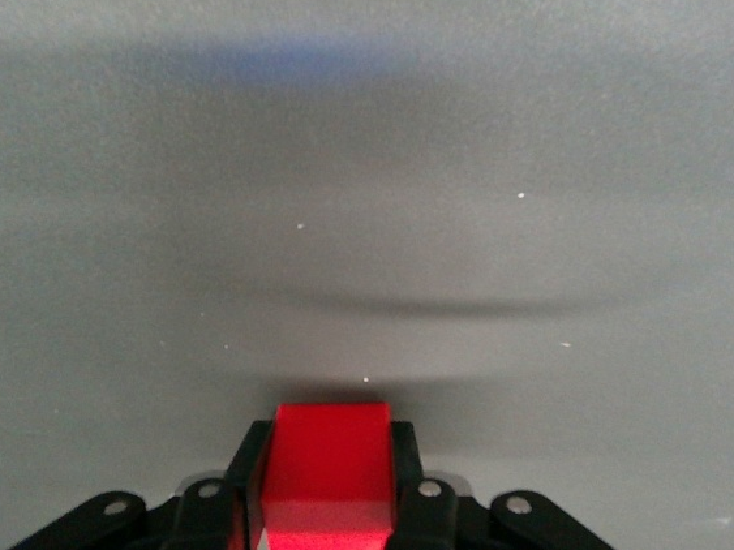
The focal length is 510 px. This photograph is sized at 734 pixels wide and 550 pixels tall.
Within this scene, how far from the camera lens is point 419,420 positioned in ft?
0.527

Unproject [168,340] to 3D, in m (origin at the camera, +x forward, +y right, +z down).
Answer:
(0.143, -0.057, 0.019)

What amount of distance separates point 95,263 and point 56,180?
0.023m

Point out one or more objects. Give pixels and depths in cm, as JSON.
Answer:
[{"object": "red cube", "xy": [329, 484], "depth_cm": 13.1}]

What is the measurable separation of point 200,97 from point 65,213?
4.7cm

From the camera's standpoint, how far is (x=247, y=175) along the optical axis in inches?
4.83

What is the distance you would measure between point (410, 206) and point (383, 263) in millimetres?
17

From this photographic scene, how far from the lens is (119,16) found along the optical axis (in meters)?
0.106

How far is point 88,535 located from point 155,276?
63 mm

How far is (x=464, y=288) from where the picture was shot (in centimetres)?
13.9

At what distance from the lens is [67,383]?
0.149 meters

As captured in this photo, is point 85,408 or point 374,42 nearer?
point 374,42

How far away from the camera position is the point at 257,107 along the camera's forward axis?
0.115 metres

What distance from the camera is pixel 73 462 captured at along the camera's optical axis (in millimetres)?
164

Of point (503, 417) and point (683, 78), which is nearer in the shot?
point (683, 78)

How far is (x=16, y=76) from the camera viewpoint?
11.0cm

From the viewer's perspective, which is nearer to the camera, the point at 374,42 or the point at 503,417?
the point at 374,42

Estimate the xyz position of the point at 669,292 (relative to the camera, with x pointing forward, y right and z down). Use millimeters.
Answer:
(142, 84, 5)
